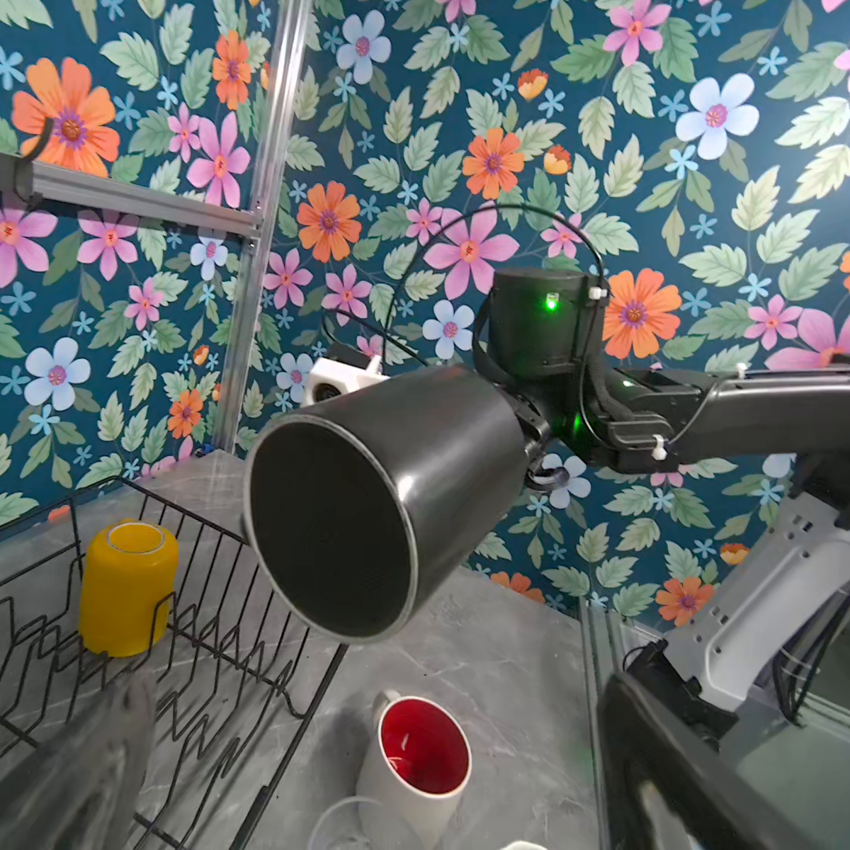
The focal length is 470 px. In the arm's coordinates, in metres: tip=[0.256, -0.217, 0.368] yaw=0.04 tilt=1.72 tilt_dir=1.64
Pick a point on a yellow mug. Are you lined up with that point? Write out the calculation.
Yellow mug: pixel (126, 588)
Going straight down, the gripper lands: below the picture
Gap right in the picture ~ -0.173 m
Gap up in the picture ~ 0.303 m
Picture right, in the arm's axes = (cos(yaw), sin(yaw)) = (cos(0.04), sin(0.04)) = (0.999, 0.040)
Picture up, in the arm's axes = (-sin(yaw), cos(yaw)) = (-0.040, 0.999)
Move = gap right * picture right + gap up * picture up = -0.173 * (0.999, 0.040) + 0.303 * (-0.040, 0.999) = (-0.185, 0.296) m
New position = tip + move = (0.256, -0.217) + (-0.185, 0.296) = (0.071, 0.079) m
Distance to move = sqrt((-0.185)**2 + 0.296**2) = 0.349 m
Lined up (within 0.02 m)? 0.349 >= 0.02, so no
